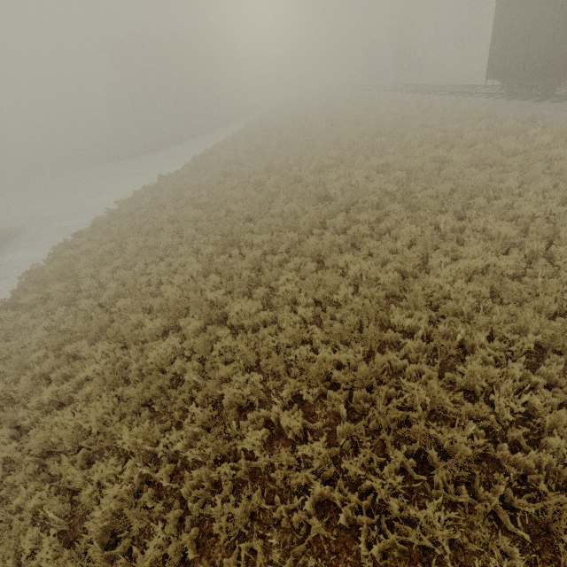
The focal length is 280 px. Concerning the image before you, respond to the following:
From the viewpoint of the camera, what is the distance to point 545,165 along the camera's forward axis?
9.59 m

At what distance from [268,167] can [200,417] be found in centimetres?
1611

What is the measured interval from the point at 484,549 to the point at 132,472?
16.7ft

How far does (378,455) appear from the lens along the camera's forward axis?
171 inches

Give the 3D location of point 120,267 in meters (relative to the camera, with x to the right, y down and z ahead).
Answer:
(-6.53, -0.66, 11.38)

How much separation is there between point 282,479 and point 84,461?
3816mm

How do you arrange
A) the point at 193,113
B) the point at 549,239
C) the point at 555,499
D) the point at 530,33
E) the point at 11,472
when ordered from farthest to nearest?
the point at 193,113, the point at 530,33, the point at 549,239, the point at 11,472, the point at 555,499

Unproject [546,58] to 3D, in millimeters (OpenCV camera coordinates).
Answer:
(11922, -10233, 12867)

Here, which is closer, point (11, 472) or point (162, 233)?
point (11, 472)

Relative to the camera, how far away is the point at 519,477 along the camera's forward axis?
147 inches

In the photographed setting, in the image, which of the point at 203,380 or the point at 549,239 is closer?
the point at 203,380

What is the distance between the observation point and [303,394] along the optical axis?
204 inches

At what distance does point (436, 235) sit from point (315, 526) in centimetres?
783

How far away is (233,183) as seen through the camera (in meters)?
17.5

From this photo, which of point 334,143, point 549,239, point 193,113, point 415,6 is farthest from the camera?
point 193,113

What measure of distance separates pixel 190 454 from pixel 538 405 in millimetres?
5337

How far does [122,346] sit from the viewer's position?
7.96m

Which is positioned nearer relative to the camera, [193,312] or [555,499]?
[555,499]

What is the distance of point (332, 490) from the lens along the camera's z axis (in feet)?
12.5

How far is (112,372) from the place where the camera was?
648 centimetres

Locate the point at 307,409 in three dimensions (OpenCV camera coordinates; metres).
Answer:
(0.45, 2.31, 5.19)
